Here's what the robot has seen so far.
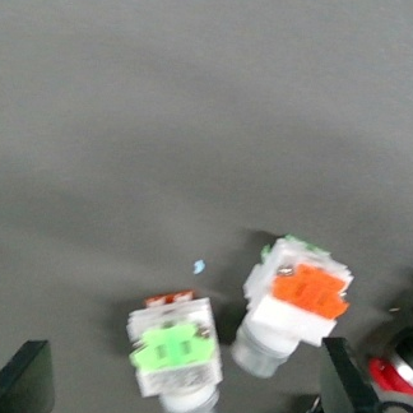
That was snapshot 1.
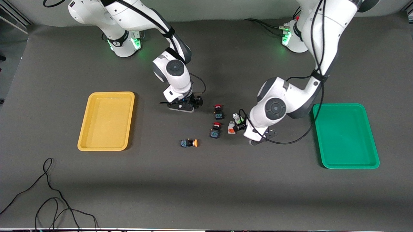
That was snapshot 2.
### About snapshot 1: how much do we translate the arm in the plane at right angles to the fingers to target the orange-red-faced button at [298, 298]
4.5 cm to the right and 0.9 cm up

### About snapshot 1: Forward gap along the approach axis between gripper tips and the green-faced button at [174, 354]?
5.6 cm

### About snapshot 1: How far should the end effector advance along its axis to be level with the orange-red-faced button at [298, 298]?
5.3 cm

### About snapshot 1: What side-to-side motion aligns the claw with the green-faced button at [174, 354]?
1.0 cm to the left

